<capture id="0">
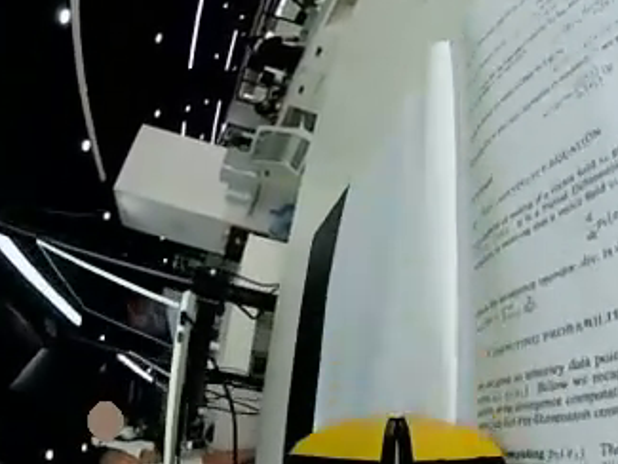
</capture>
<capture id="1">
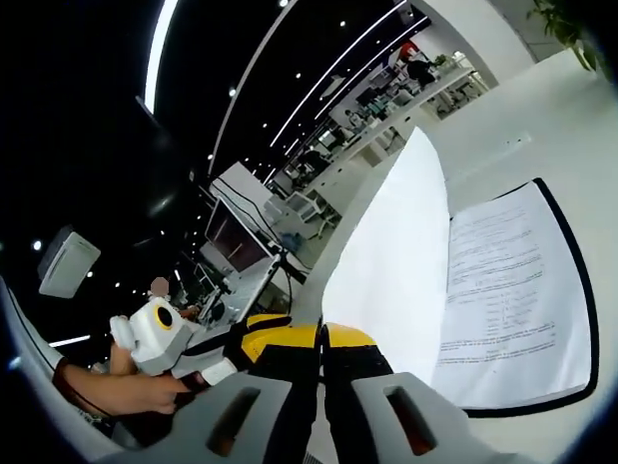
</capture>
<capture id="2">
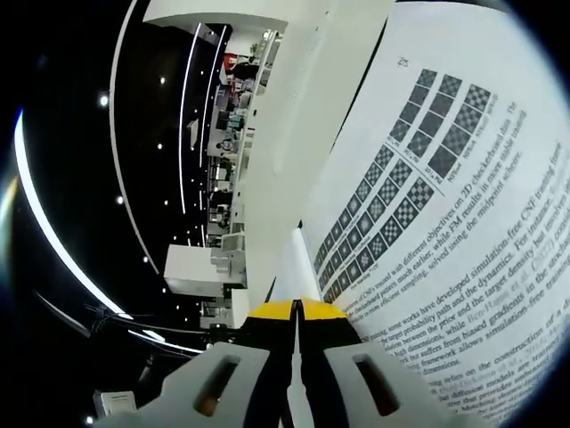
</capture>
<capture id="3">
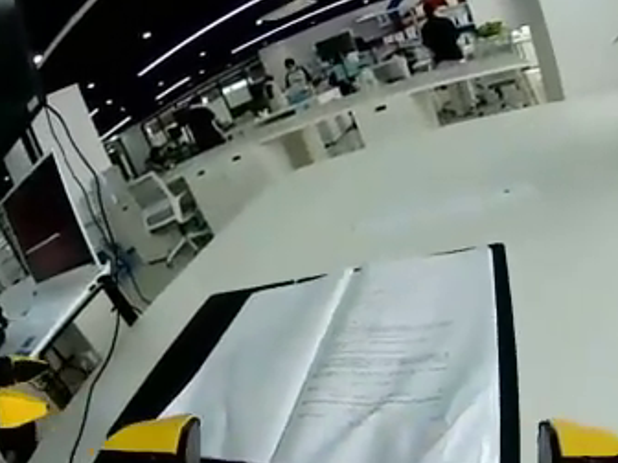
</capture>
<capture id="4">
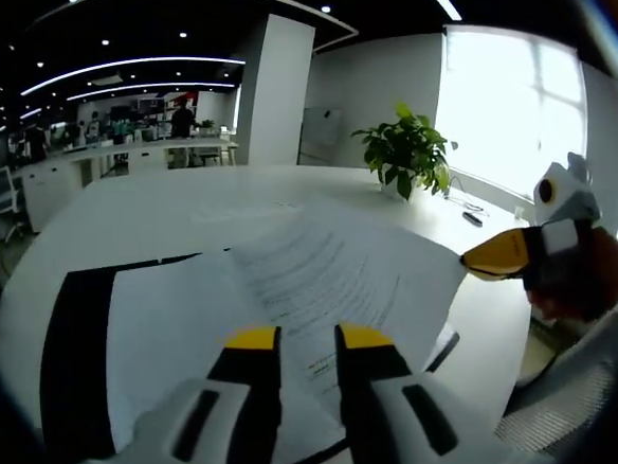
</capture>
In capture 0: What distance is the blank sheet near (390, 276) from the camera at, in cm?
18.7 centimeters
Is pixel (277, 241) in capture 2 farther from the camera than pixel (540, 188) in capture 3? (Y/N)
N
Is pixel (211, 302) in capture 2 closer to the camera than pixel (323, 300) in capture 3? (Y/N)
N
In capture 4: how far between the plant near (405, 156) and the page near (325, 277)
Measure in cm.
59.0 centimeters
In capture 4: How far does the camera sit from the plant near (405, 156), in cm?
68.7 centimeters
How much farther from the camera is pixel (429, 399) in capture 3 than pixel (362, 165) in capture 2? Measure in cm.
19.4 centimeters
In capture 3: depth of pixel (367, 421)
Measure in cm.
28.5 centimeters
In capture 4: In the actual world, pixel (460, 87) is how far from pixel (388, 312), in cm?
257.8 centimeters
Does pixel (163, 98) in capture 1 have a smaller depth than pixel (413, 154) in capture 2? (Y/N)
N
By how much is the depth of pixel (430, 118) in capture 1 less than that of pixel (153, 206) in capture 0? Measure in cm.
252.9 centimeters
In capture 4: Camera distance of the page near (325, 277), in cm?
30.2 centimeters
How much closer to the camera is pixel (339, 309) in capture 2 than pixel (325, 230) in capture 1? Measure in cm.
350.4 centimeters
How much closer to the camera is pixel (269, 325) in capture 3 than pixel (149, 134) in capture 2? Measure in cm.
217.8 centimeters
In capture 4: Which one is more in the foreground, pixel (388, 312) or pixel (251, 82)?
Pixel (388, 312)
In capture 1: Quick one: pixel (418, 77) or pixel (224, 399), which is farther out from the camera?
Pixel (418, 77)
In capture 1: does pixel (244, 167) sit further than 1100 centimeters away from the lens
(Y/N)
N
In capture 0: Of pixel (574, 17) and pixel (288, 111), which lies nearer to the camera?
Pixel (574, 17)
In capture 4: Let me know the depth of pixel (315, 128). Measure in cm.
326.6 centimeters
